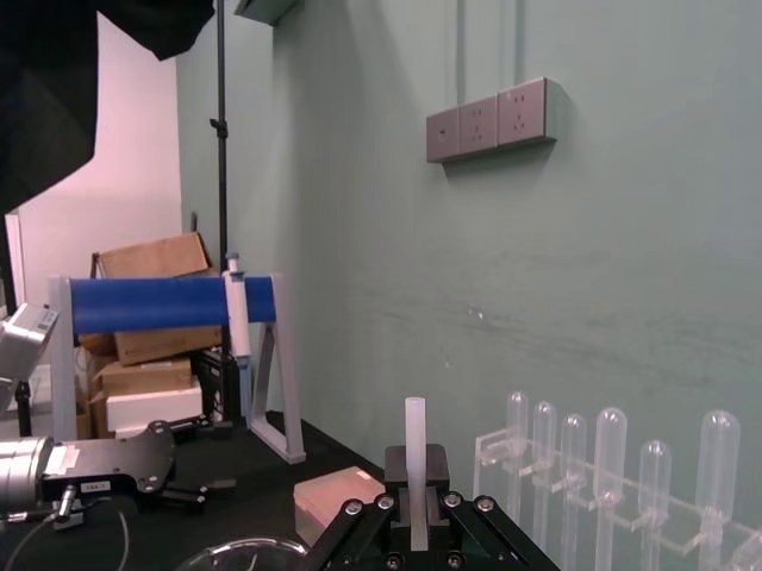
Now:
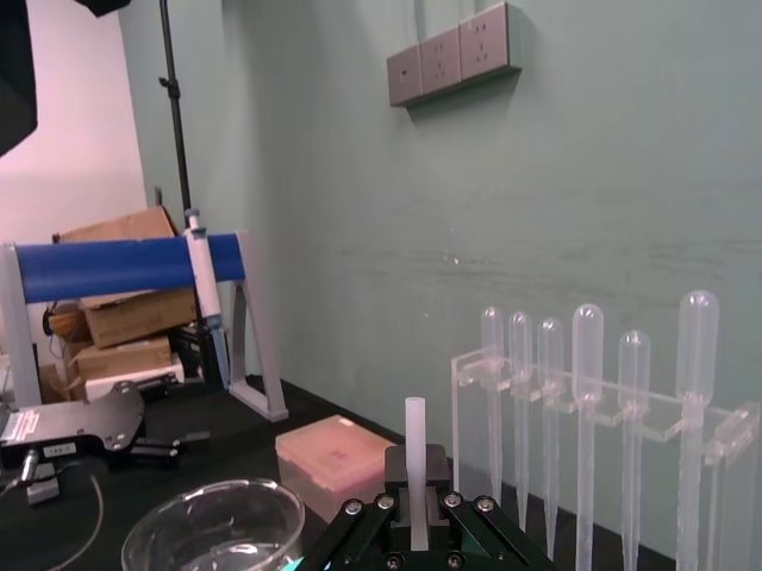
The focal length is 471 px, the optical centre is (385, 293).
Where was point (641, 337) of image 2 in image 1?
[662, 448]
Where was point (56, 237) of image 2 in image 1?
[96, 256]
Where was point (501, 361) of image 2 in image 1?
[525, 443]
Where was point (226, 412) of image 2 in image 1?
[246, 449]
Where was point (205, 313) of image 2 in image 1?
[235, 352]
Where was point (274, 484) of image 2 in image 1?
[300, 547]
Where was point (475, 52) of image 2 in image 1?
[513, 121]
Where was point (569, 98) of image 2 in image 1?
[602, 171]
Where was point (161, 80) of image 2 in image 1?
[211, 121]
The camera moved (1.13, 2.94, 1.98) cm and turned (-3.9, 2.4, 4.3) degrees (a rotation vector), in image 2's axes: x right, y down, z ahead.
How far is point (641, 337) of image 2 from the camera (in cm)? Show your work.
Same point in image 1: (662, 448)
Lens distortion: small
Corrected for the turn = (662, 448) rotated by (3.9, -2.4, -4.3) degrees = (641, 391)
Shift in y = 391 - 337 = 54 px
Pixels from centre = 391 - 293 = 98 px
Depth = (focal length × move down - pixels from centre × move ahead) / shift = (471 × 2.94 - 98 × 1.98) / 54 = (1384.74 - 194.04) / 54 = 1190.7 / 54 = 22.1 cm
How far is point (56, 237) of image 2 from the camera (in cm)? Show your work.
Same point in image 1: (96, 256)
Lens distortion: small
Corrected for the turn = (96, 256) rotated by (3.9, -2.4, -4.3) degrees = (63, 245)
Shift in y = 245 - 237 = 8 px, too small to triangulate
Estimated depth ≈ 155.6 cm
